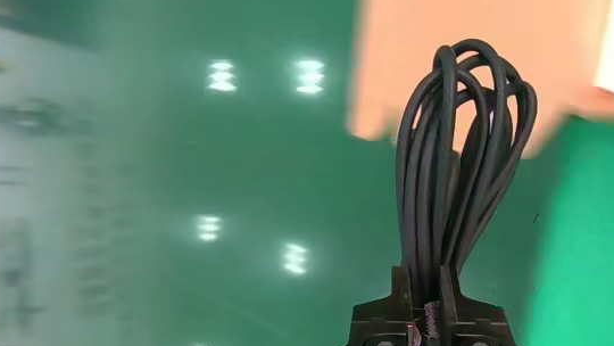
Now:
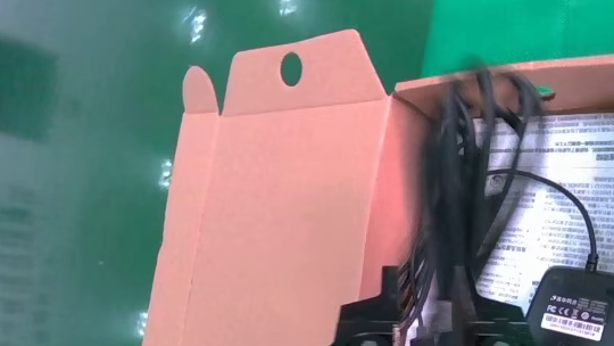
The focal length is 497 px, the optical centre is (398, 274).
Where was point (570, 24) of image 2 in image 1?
out of view
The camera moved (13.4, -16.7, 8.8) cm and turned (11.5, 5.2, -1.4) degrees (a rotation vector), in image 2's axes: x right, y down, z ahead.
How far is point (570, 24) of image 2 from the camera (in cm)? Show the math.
In image 1: out of view, so can't triangulate
Estimated depth ≈ 28.1 cm
